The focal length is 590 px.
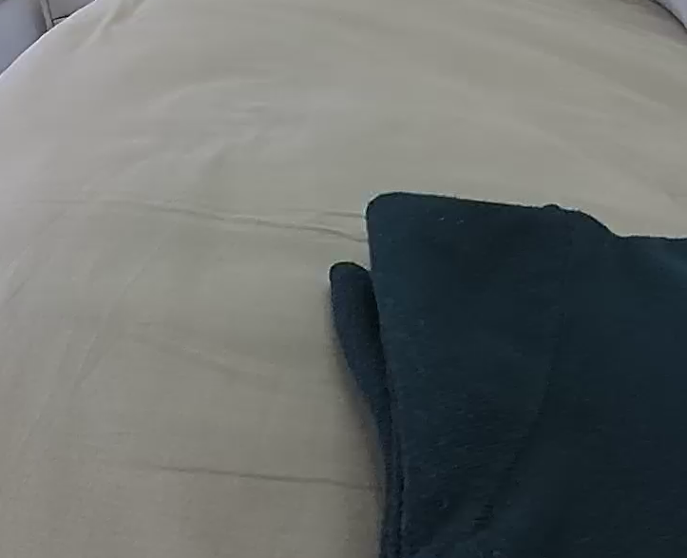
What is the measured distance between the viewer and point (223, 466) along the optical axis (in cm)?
17.5

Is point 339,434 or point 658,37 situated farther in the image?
point 658,37

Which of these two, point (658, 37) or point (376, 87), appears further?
point (658, 37)

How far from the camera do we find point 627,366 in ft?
0.592

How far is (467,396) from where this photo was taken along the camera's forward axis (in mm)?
174

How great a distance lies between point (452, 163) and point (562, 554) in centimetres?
22.3

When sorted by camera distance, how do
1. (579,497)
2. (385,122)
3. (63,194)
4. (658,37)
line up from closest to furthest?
(579,497) → (63,194) → (385,122) → (658,37)

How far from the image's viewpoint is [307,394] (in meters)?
0.197

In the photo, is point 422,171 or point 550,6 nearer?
point 422,171

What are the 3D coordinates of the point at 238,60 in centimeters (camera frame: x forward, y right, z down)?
(43.8, -8.1, -17.7)

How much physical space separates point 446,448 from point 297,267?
111 mm

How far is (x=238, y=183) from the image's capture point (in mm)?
297

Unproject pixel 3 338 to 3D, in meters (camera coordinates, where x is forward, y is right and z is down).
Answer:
(0.218, -0.145, 0.019)

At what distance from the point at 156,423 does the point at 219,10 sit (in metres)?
0.509

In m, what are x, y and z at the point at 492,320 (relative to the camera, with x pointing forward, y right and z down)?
(0.197, 0.052, 0.013)

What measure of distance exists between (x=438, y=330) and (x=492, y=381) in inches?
1.05

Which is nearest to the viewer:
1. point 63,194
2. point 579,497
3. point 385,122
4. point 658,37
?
point 579,497

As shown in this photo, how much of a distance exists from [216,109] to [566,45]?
0.343 meters

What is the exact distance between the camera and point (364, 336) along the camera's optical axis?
0.209 metres

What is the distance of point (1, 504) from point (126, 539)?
0.051 meters

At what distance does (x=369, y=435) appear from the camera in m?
0.184

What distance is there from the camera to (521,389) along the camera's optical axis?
0.177 m

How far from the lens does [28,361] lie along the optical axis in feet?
0.684
